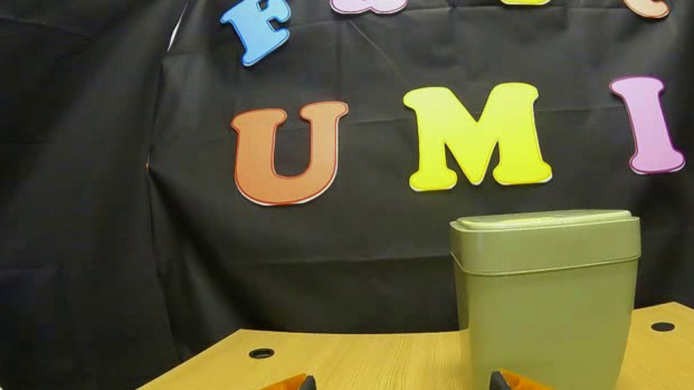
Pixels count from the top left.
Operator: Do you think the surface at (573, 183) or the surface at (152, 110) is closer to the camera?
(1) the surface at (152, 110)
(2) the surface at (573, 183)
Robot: 2
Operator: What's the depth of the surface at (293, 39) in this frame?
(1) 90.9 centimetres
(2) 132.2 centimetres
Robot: 1
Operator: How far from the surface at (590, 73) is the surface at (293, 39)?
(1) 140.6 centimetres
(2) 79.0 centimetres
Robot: 2
